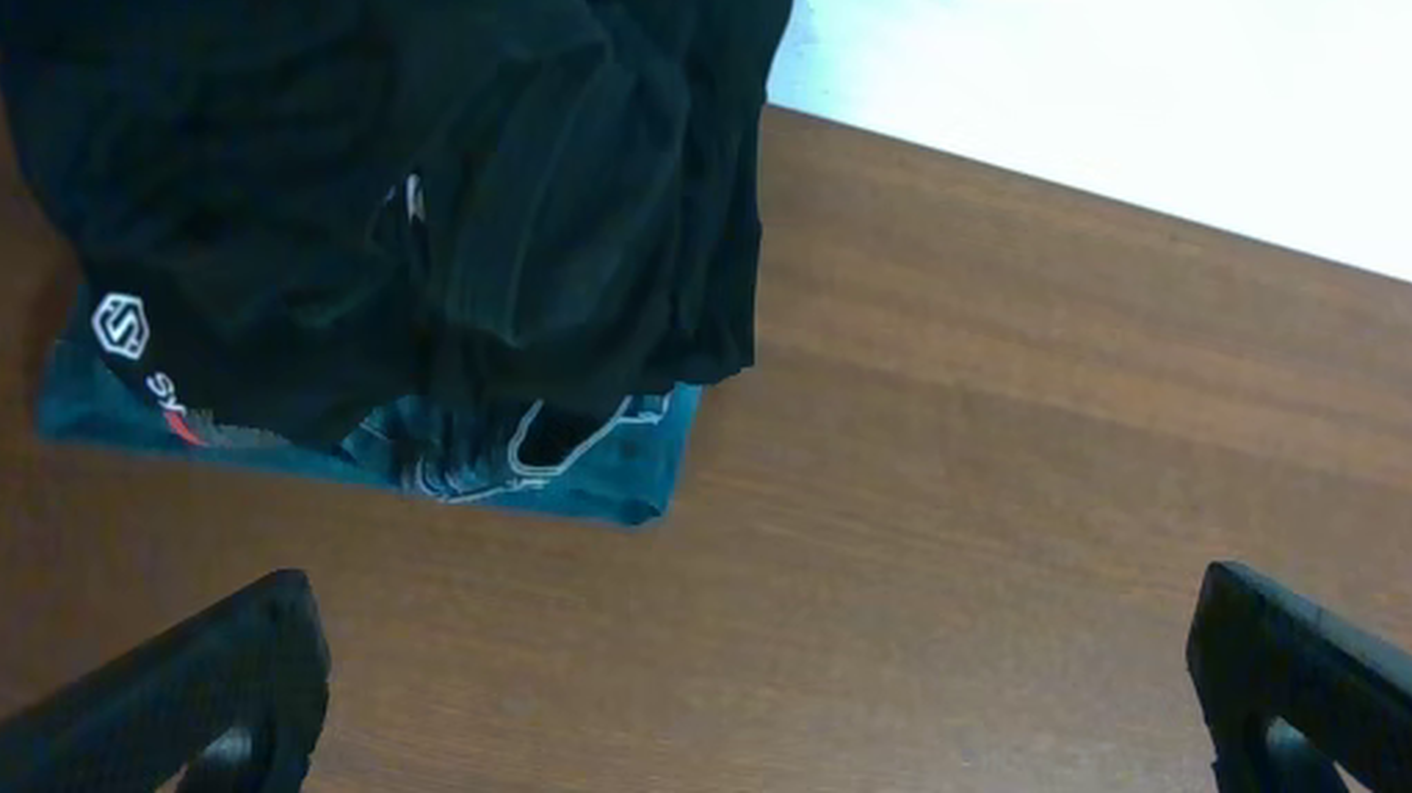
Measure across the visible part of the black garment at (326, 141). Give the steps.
Physical span ≈ 27.1 cm
Edges: (18, 147), (756, 134)
Span in pixels = √((756 − 18)² + (147 − 134)²) = 738 px
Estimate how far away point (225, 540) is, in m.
0.41
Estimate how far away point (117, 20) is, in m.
0.28
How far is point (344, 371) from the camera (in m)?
0.32
